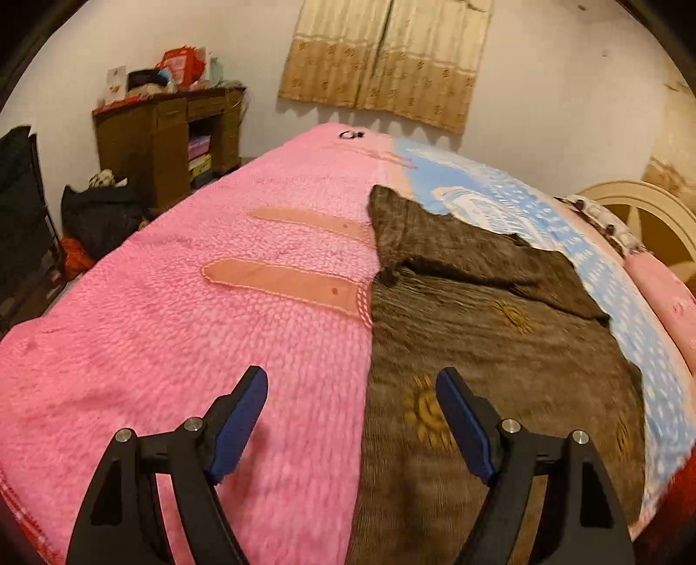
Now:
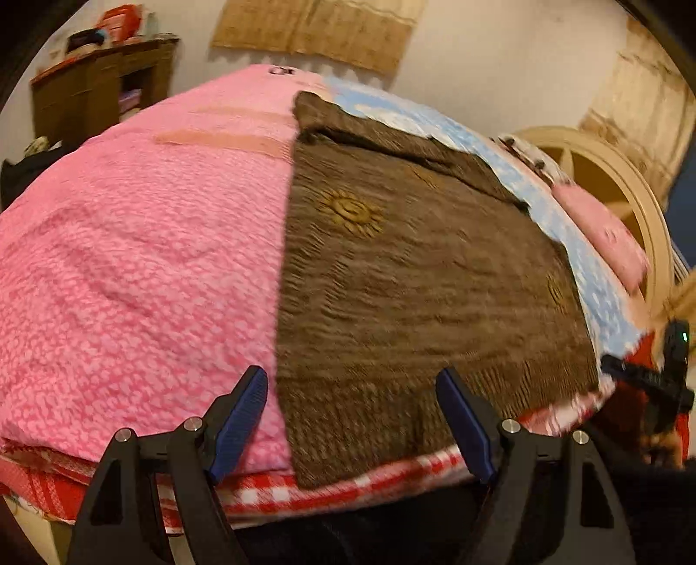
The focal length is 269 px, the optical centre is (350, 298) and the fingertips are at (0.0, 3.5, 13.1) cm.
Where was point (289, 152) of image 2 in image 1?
[367, 303]
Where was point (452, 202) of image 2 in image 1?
[540, 352]
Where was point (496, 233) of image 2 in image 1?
[578, 383]
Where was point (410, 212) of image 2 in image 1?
[498, 391]
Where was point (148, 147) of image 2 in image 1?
[195, 286]
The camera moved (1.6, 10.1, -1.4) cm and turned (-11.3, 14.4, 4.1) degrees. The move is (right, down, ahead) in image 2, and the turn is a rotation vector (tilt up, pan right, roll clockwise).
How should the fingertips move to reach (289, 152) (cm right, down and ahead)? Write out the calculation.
In image 1: (367, 303)
Lens distortion: too large to triangulate
Depth by eye ≈ 21.7 cm
Right of the camera ≈ -5.6 cm
Down from the camera ≈ -13.5 cm
Offset = (right, down, depth) - fingertips = (-5.6, -13.5, 21.7) - (0.0, 3.5, 13.1) = (-5.6, -17.0, 8.6) cm
Between the fingers? no
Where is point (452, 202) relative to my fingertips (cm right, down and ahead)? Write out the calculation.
In image 1: (540, 352)
Lens distortion: too large to triangulate
Depth by eye ≈ 26.4 cm
Right of the camera ≈ 11.1 cm
Down from the camera ≈ -10.5 cm
Offset = (right, down, depth) - fingertips = (11.1, -10.5, 26.4) - (0.0, 3.5, 13.1) = (11.1, -14.0, 13.3) cm
Between the fingers? no
